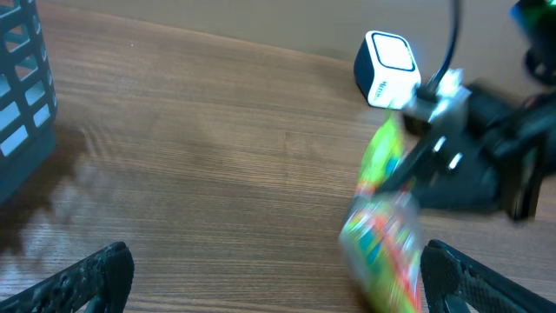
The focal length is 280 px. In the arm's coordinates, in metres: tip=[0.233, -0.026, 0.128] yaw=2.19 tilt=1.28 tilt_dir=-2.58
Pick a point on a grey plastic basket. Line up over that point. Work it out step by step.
Grey plastic basket: pixel (28, 98)
Where the gripper would land: below the picture
Gap right in the picture ≈ -0.186 m
Gap up in the picture ≈ 0.141 m
Picture right, in the arm's axes = (cos(yaw), sin(yaw)) = (cos(2.19), sin(2.19)) = (-0.580, 0.814)
Picture up, in the arm's axes = (-sin(yaw), cos(yaw)) = (-0.814, -0.580)
Move = gap right × picture right + gap up × picture up = -0.186 × (-0.580, 0.814) + 0.141 × (-0.814, -0.580) = (-0.007, -0.233) m
Target = tip + move = (0.233, -0.026) + (-0.007, -0.233) = (0.226, -0.259) m
Length of the move = √((-0.007)² + (-0.233)²) = 0.233 m
Lined up to begin with (within 0.02 m)? 0.233 ≥ 0.02, so no
